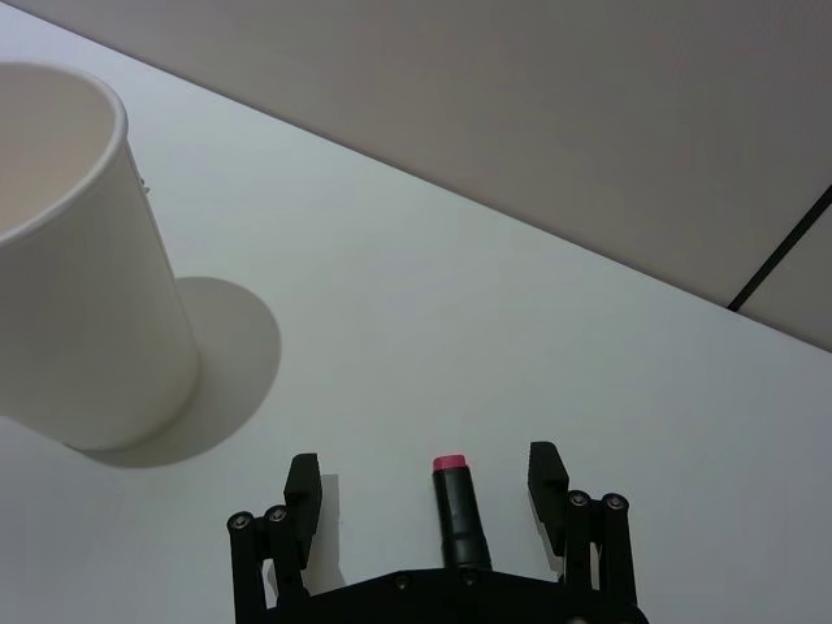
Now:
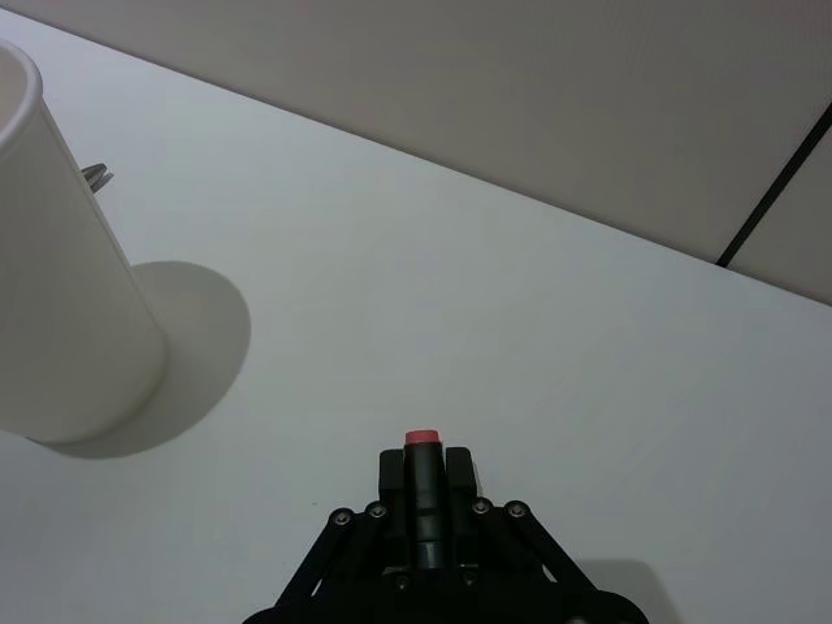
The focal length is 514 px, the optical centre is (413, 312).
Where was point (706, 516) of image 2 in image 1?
[712, 551]
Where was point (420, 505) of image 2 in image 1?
[454, 529]
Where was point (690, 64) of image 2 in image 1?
[714, 124]
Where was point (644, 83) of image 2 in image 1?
[669, 138]
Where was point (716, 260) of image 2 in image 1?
[727, 304]
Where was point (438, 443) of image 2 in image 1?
[466, 468]
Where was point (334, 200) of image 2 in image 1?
[363, 226]
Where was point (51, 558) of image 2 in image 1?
[86, 561]
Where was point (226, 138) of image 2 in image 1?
[260, 158]
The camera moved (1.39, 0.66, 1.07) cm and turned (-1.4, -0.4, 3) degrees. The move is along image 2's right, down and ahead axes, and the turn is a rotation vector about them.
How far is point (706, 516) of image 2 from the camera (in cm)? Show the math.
Match in image 1: (712, 551)
Lens distortion: small
Corrected for the turn = (712, 551) rotated by (1.4, 0.4, -3) degrees = (725, 521)
Disparity in x = 725 - 706 = 19 px
Pixels from centre = 725 - 413 = 312 px
Depth = (focal length * move right - pixels from centre * move ahead) / disparity = (514 * 1.39 - 312 * 1.07) / 19 = (714.46 - 333.84) / 19 = 380.62 / 19 = 20.0 cm
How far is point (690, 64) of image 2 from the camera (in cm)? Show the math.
Match in image 1: (714, 124)
Lens distortion: small
Corrected for the turn = (714, 124) rotated by (1.4, 0.4, -3) degrees = (711, 93)
Disparity in y = 93 - 64 = 29 px
Pixels from centre = 93 - 312 = -219 px
Depth = (focal length * move down - pixels from centre * move ahead) / disparity = (514 * 0.66 - (-219) * 1.07) / 29 = (339.24 - (-234.33)) / 29 = 573.57 / 29 = 19.8 cm
